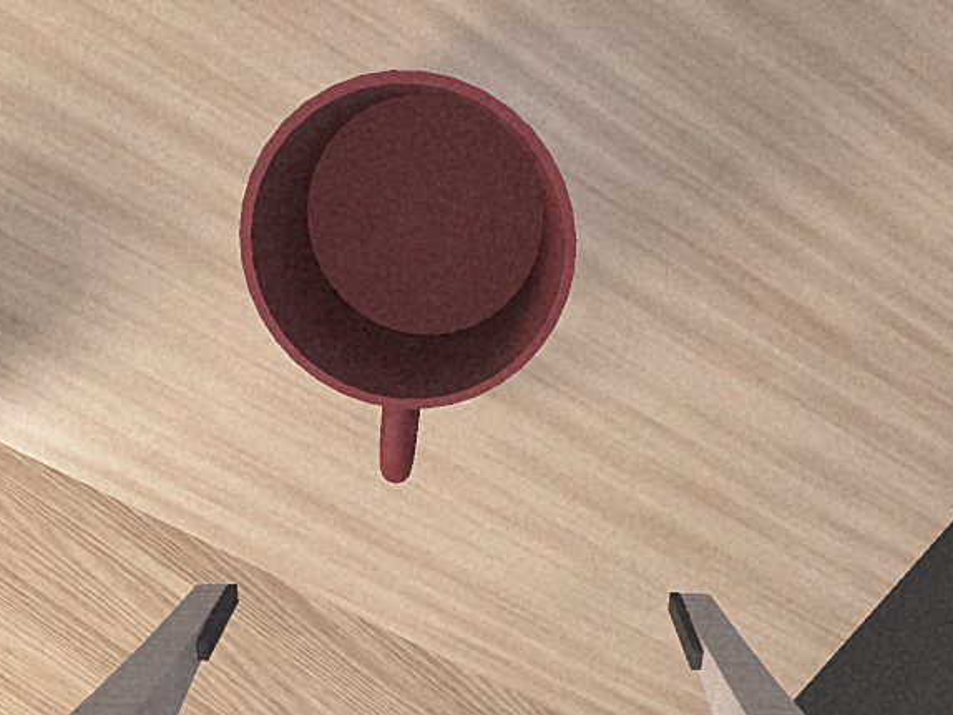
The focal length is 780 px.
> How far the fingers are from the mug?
147 mm
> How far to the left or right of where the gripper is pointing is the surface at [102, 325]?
135 mm left
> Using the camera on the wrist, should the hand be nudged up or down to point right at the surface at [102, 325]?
up
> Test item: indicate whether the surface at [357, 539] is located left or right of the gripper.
left
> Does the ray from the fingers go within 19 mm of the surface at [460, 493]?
nope
